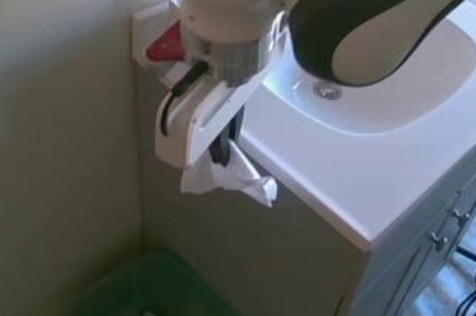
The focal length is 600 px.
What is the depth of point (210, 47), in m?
0.543
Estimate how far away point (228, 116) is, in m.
0.622
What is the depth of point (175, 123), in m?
0.549
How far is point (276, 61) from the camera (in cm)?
68.4
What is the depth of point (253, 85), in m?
0.650
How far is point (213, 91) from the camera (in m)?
0.562
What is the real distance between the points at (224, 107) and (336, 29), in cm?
19.6
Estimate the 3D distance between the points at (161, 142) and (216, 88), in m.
0.074
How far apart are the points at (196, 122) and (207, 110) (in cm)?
1.8
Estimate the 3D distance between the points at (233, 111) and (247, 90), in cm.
2.8
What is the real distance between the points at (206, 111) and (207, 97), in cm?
1.5
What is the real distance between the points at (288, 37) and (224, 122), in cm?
12.7
